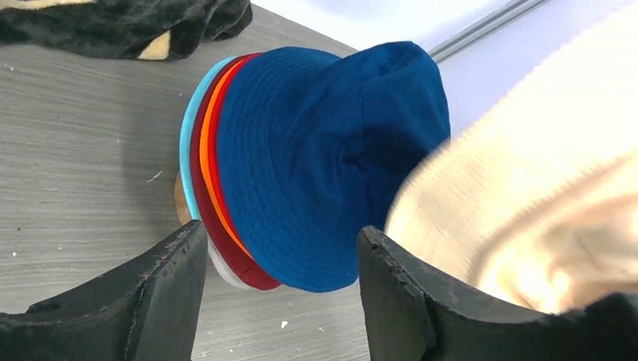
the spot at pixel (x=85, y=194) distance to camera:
40 centimeters
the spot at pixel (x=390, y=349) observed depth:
10 centimeters
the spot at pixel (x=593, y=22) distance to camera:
81 centimeters
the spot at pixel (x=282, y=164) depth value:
32 centimeters
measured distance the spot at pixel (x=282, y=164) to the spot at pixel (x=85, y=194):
22 centimeters
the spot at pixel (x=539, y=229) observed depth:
24 centimeters
